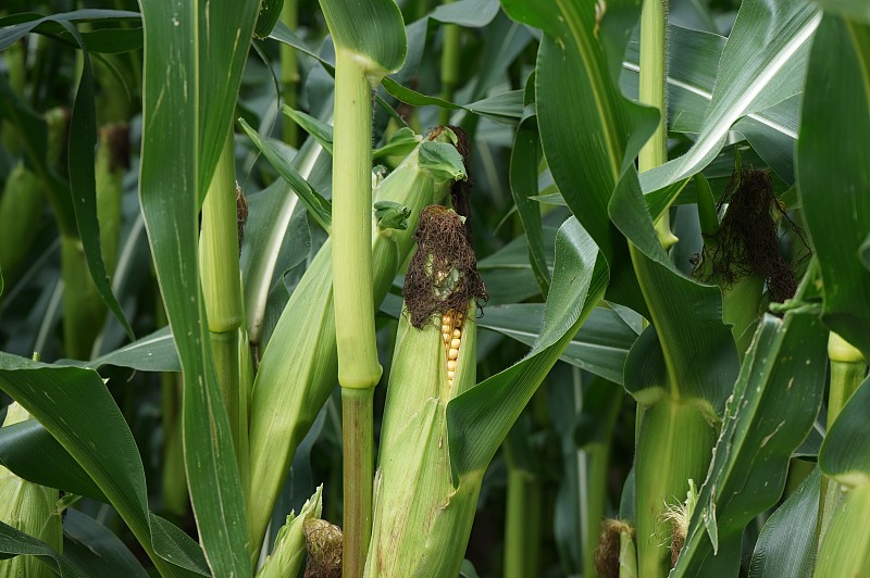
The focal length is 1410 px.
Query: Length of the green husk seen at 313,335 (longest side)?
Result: approximately 0.313 m
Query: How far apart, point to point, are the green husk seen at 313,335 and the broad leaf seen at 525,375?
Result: approximately 0.158 m
